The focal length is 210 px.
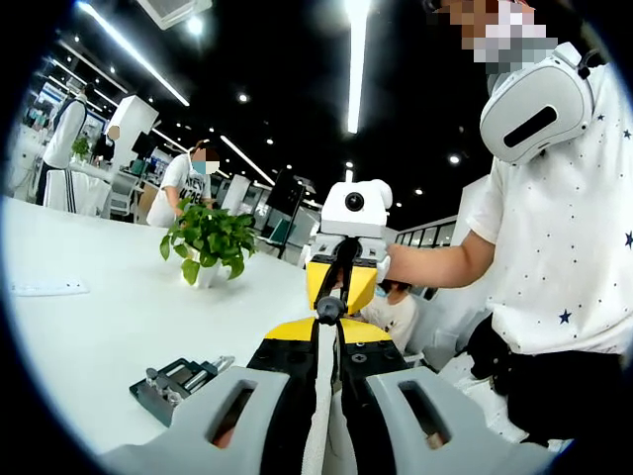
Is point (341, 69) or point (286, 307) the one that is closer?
point (286, 307)

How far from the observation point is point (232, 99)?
9.497ft

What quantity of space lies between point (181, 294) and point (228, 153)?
5453 mm

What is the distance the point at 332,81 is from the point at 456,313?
3018 millimetres

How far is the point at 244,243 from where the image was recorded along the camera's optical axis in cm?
67.3

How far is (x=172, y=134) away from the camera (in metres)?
4.215

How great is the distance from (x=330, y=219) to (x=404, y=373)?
202 mm

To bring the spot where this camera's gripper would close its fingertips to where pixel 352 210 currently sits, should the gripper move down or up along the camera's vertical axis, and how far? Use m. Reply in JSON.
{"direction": "up", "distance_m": 0.082}

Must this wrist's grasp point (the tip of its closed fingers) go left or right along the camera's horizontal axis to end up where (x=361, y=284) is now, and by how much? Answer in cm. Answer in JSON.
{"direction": "right", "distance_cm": 2.7}

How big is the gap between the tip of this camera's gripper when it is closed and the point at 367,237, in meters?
0.151

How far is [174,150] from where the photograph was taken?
4435 mm

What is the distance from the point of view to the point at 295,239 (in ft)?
17.625

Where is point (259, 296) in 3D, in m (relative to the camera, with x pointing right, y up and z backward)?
(-0.257, -0.272, -0.802)

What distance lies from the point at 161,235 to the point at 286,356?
1.232 m

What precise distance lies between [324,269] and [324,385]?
1.295ft

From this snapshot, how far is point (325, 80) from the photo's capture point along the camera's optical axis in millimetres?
2119

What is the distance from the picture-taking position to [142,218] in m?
2.806

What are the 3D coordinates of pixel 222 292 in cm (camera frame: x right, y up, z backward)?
(-36.5, -22.7, -67.6)

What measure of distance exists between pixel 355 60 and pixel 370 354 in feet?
6.580

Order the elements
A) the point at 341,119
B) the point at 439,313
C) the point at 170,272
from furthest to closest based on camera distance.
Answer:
the point at 341,119 > the point at 439,313 > the point at 170,272

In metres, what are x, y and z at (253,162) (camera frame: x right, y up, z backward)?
(-1.803, 1.780, -5.094)

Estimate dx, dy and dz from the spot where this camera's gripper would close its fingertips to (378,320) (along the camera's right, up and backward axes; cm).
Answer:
(32.7, -46.9, -100.0)

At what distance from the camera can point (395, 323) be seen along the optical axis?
40.56 inches

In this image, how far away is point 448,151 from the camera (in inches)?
99.14

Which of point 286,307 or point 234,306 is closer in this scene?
point 234,306

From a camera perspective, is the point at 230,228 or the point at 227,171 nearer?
the point at 230,228

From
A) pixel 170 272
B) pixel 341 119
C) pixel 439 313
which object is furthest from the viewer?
pixel 341 119
